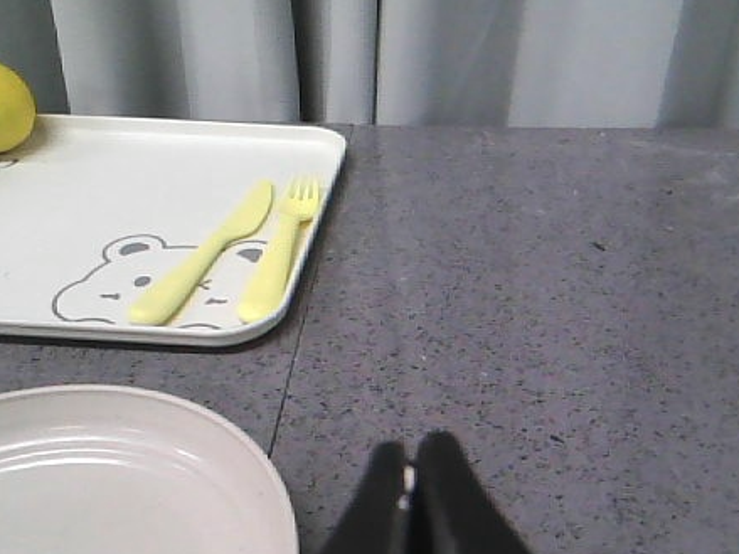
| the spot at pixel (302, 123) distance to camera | 68 centimeters. |
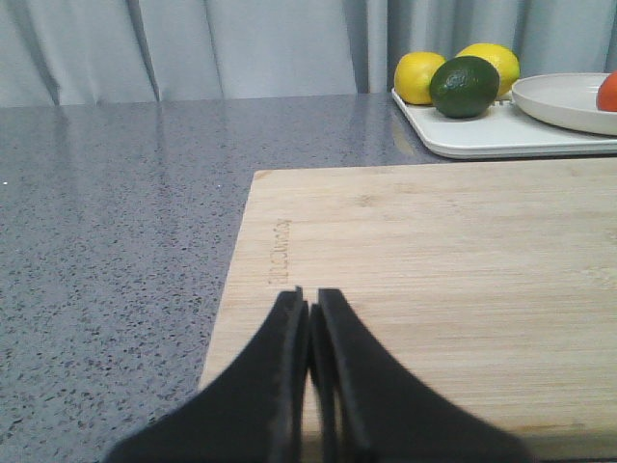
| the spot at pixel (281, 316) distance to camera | 11 centimeters. |
